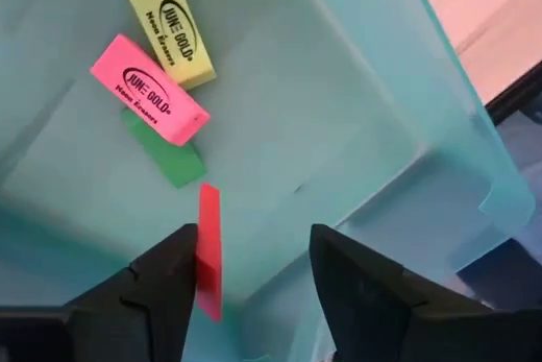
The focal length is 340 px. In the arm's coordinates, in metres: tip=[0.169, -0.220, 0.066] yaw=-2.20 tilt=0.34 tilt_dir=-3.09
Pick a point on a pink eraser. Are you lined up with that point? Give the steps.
Pink eraser: pixel (128, 73)
Where the gripper would land: (215, 130)
Offset right in the image ≈ -0.037 m
Offset up in the image ≈ 0.036 m
Image right, in the arm's axes = (cos(yaw), sin(yaw)) = (cos(-2.20), sin(-2.20)) = (-0.589, -0.808)
Image up, in the arm's axes = (-sin(yaw), cos(yaw)) = (0.808, -0.589)
Move = offset right * image right + offset up * image up = -0.037 * (-0.589, -0.808) + 0.036 * (0.808, -0.589) = (0.051, 0.009) m
Target = tip + move = (0.169, -0.220) + (0.051, 0.009) = (0.220, -0.211) m
Length of the move = sqrt(0.051^2 + 0.009^2) = 0.052 m
Lined up (within 0.02 m)? 0.052 >= 0.02, so no
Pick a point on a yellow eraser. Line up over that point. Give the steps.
Yellow eraser: pixel (172, 26)
Where the gripper would land: (215, 130)
Offset right in the image ≈ -0.017 m
Offset up in the image ≈ 0.053 m
Image right, in the arm's axes = (cos(yaw), sin(yaw)) = (cos(-2.20), sin(-2.20)) = (-0.589, -0.808)
Image up, in the arm's axes = (-sin(yaw), cos(yaw)) = (0.808, -0.589)
Move = offset right * image right + offset up * image up = -0.017 * (-0.589, -0.808) + 0.053 * (0.808, -0.589) = (0.053, -0.017) m
Target = tip + move = (0.169, -0.220) + (0.053, -0.017) = (0.222, -0.237) m
Length of the move = sqrt(0.053^2 + (-0.017)^2) = 0.056 m
Lined up already (within 0.02 m)? 0.056 >= 0.02, so no
